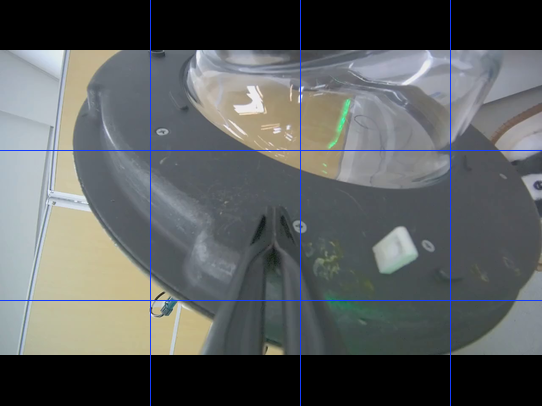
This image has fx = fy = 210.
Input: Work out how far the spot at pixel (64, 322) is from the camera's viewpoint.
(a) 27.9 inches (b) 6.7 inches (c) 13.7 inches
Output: (a)
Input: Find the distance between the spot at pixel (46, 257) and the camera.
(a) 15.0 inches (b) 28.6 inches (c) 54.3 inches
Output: (b)
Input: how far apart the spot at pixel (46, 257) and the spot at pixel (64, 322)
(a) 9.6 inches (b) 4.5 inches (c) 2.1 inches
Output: (a)
